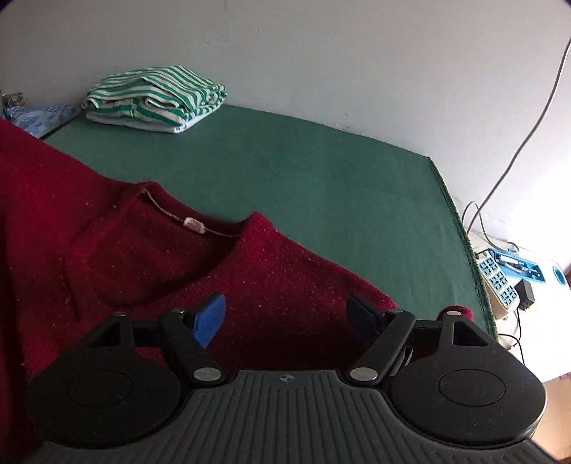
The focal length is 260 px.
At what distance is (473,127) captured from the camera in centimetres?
41.8

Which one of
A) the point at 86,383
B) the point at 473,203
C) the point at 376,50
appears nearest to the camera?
the point at 86,383

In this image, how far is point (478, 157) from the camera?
46.0cm

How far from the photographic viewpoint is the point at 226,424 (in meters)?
0.042

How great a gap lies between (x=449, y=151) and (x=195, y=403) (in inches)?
23.78

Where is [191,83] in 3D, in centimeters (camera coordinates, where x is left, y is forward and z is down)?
(16.8, 41.2, -28.3)

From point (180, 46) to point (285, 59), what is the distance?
199mm

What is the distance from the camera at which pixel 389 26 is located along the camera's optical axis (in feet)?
1.057

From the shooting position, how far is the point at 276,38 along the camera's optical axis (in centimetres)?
36.7

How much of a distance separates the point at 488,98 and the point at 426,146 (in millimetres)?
184

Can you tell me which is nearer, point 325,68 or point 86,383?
point 86,383

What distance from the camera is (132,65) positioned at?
0.395 m

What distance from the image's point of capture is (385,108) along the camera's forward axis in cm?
43.6

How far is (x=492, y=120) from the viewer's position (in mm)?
393

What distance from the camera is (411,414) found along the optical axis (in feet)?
0.137

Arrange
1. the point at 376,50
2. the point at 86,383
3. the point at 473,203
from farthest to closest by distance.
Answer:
the point at 473,203 → the point at 376,50 → the point at 86,383

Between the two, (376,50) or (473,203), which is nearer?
(376,50)

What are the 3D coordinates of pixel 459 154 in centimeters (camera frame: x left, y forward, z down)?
(-38.3, 46.7, -18.1)

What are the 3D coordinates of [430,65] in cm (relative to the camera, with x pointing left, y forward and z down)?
(-26.8, 35.5, -31.3)

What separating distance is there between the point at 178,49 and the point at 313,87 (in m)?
0.266

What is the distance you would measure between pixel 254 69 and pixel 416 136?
1.107 feet
